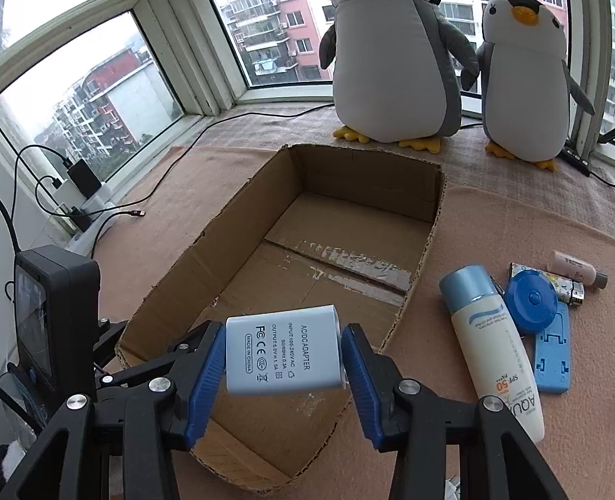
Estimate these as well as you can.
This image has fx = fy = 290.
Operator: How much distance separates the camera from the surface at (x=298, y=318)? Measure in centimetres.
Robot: 11.3
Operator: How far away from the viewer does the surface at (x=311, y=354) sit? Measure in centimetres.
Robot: 10.4
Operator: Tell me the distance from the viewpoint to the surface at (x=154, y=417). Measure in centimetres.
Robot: 5.8
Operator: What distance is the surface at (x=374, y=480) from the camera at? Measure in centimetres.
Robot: 14.4
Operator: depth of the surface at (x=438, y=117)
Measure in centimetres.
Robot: 30.9
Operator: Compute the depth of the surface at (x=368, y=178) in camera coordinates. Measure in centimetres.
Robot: 27.0
